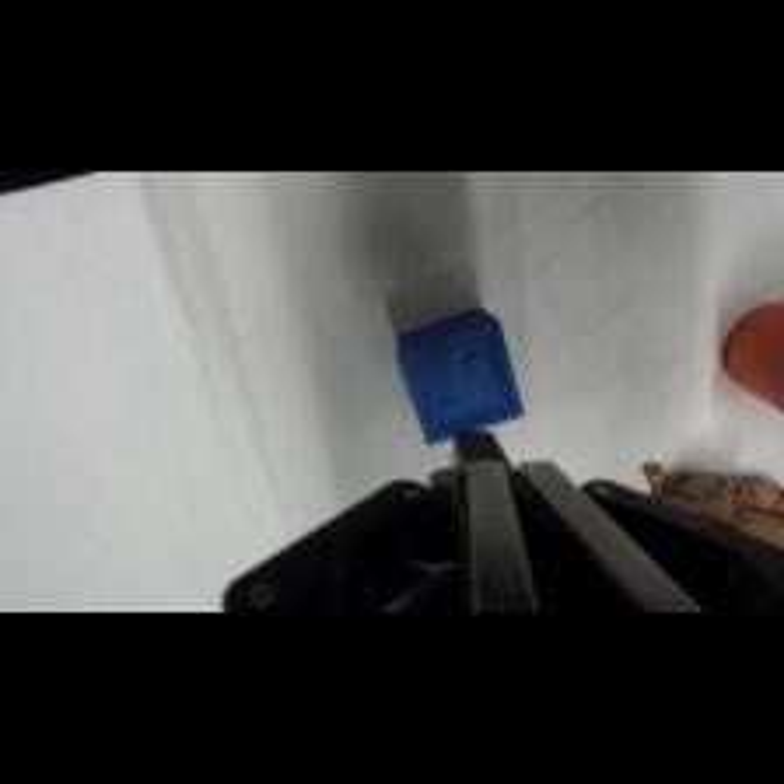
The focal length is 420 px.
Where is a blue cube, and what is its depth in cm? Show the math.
Location: (460, 372)
Edge pixels: (409, 393), (509, 359)
Size in the image = √((509 - 409)² + (393 - 359)²) = 106 px
True size ≈ 5.5 cm
Distance = focal length × true size / size in the image = 420 × 5.5 / 106 = 21.8 cm
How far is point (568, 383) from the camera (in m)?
0.277
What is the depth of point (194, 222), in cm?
24.4
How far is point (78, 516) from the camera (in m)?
0.300
